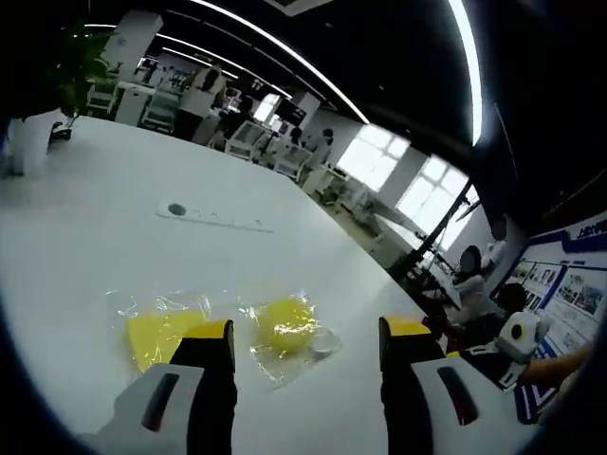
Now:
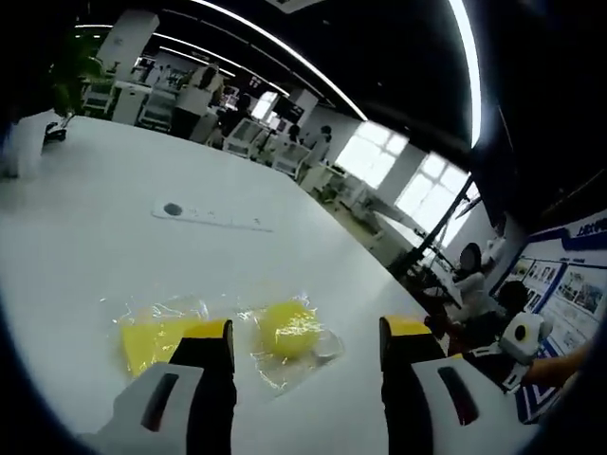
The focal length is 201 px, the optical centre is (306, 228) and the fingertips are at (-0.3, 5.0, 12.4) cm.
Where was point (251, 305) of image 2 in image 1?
[251, 302]
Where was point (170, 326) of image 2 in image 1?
[174, 318]
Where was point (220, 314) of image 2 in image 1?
[221, 311]
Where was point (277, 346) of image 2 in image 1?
[275, 340]
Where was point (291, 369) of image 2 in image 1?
[288, 363]
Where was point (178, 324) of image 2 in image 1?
[182, 317]
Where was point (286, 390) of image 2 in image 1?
[284, 383]
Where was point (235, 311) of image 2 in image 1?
[236, 307]
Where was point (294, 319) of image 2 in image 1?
[293, 316]
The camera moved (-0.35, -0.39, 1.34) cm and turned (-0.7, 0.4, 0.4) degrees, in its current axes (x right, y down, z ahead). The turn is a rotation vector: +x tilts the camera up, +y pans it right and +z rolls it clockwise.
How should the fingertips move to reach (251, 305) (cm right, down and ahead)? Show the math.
In image 1: (251, 302)
Lens distortion: small
Corrected for the turn = (251, 302) rotated by (0.7, -0.4, -0.4) degrees = (250, 300)
Disparity in y = 300 − 305 = -5 px, too small to triangulate
Depth ≈ 27.6 cm
Right of the camera ≈ -8.3 cm
Down from the camera ≈ 11.6 cm
From the fingertips = (right, down, depth) − fingertips = (-8.3, 11.6, 27.6) − (-0.3, 5.0, 12.4) = (-8.0, 6.6, 15.2) cm
Is that point where the fingertips would close? no
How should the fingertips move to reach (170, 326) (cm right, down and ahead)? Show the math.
In image 1: (174, 318)
Lens distortion: too large to triangulate
Depth ≈ 14.1 cm
Right of the camera ≈ -13.0 cm
Down from the camera ≈ 9.3 cm
From the fingertips = (right, down, depth) − fingertips = (-13.0, 9.3, 14.1) − (-0.3, 5.0, 12.4) = (-12.7, 4.3, 1.7) cm
Is that point where the fingertips would close? no
